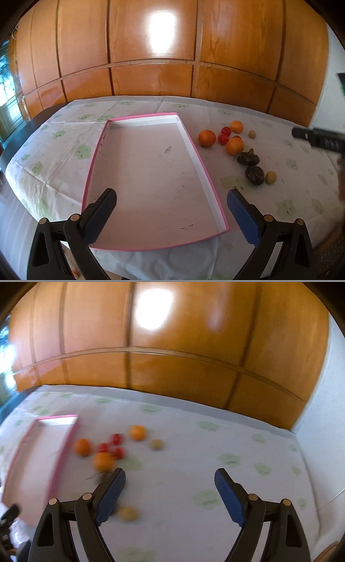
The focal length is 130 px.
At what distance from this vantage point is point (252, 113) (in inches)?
18.30

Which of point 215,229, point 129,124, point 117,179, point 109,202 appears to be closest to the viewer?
point 109,202

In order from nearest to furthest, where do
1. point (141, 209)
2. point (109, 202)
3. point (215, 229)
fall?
point (109, 202)
point (215, 229)
point (141, 209)

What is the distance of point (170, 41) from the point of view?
0.383m

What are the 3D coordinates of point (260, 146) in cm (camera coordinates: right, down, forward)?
(25.0, -1.1, 31.0)

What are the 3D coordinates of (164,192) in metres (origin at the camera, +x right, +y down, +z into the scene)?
(-0.011, 0.066, 0.201)

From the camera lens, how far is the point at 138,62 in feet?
1.497

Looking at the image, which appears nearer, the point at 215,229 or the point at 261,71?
the point at 215,229

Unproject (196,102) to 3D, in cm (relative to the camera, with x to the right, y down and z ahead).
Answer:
(9.7, -18.3, 48.0)

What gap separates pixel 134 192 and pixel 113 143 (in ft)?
0.461

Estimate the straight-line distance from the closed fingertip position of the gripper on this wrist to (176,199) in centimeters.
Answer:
7.4

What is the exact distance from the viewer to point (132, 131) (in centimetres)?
32.0

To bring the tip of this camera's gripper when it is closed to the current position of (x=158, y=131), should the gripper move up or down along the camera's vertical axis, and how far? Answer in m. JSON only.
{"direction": "up", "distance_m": 0.081}

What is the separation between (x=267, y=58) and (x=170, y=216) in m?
0.651

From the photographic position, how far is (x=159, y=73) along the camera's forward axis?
0.482 metres

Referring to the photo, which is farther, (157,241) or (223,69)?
(223,69)

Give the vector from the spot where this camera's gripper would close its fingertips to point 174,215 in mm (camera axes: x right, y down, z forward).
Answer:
(5, 58, 42)

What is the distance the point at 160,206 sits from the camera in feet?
0.599

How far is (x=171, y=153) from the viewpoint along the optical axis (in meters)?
0.266

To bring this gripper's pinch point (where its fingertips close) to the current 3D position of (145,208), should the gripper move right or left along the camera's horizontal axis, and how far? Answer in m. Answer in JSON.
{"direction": "left", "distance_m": 0.039}

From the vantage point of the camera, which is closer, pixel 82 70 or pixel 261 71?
pixel 261 71

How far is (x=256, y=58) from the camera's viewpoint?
0.359m

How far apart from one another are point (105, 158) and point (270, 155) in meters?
0.406

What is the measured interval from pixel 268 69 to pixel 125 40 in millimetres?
622

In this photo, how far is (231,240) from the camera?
5.62 inches

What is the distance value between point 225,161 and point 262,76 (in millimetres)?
464

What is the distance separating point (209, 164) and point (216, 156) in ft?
0.099
